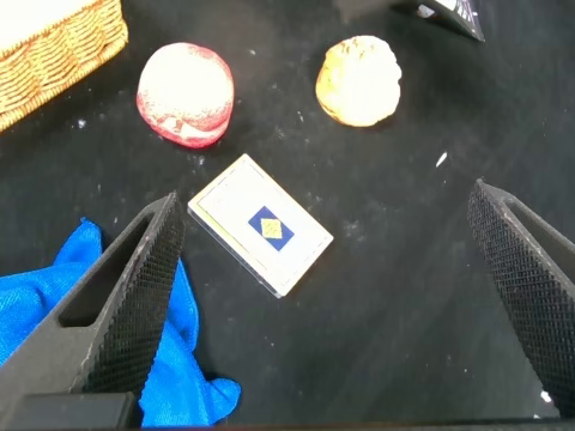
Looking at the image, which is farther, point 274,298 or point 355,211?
point 355,211

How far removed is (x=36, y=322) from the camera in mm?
196

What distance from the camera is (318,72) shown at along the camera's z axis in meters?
0.369

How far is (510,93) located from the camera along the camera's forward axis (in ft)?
1.440

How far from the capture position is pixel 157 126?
0.279 m

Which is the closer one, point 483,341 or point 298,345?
point 298,345

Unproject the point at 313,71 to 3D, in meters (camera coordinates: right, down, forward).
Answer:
(0.025, -0.138, 0.368)

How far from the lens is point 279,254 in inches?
11.27

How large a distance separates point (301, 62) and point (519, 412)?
36.5cm

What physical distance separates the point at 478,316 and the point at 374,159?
0.168 m

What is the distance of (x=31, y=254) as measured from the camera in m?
0.256

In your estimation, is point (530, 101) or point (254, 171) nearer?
point (254, 171)

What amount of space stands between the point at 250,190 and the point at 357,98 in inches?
5.04

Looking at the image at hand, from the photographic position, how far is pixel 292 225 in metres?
0.296

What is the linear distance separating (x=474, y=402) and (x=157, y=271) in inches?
12.43

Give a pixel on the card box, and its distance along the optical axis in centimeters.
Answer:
(262, 224), 29.0 centimeters

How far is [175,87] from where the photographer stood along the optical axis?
262 mm

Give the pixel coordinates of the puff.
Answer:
(361, 82)

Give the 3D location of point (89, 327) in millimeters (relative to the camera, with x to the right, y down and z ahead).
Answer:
(-37, 21, 73)
